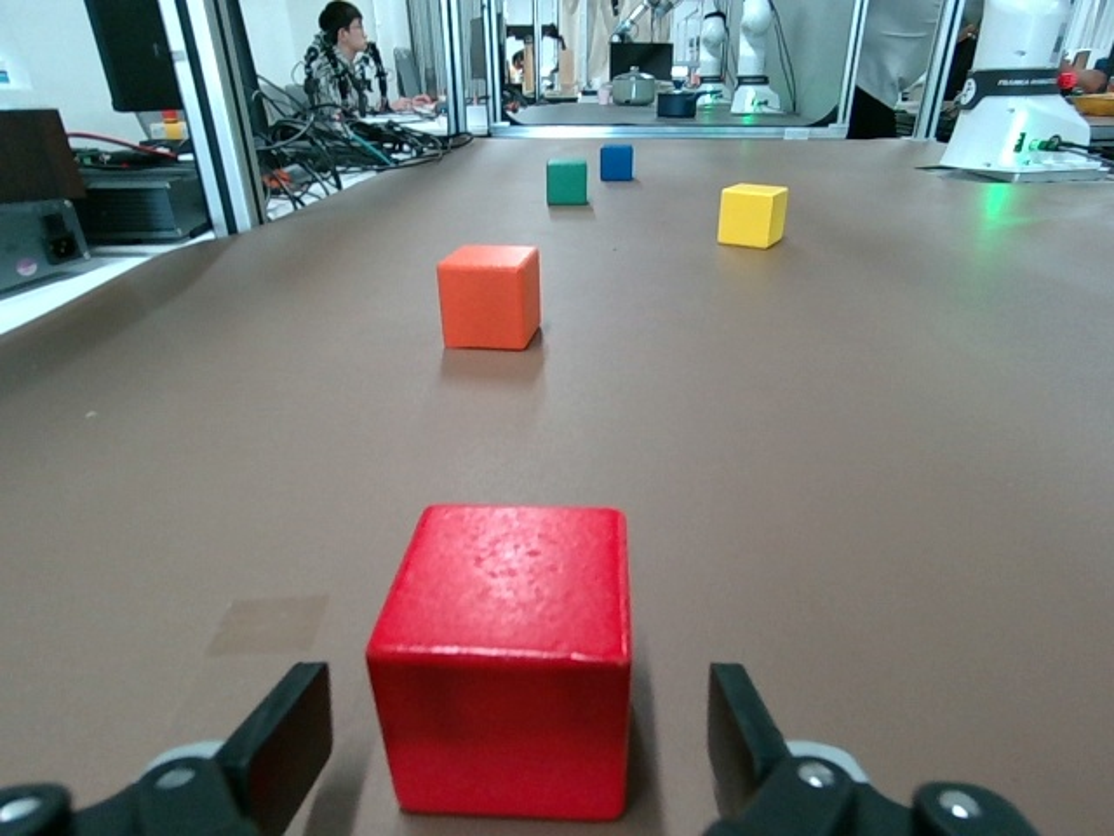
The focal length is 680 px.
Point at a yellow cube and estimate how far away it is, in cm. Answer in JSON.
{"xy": [752, 209], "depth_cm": 60.7}
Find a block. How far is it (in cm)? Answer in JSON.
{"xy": [500, 636], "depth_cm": 12.7}
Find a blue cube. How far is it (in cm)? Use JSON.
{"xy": [617, 157], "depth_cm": 101.4}
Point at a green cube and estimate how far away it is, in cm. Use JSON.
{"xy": [566, 175], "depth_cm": 81.9}
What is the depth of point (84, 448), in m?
0.288
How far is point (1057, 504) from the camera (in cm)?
24.7
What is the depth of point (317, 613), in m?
0.198
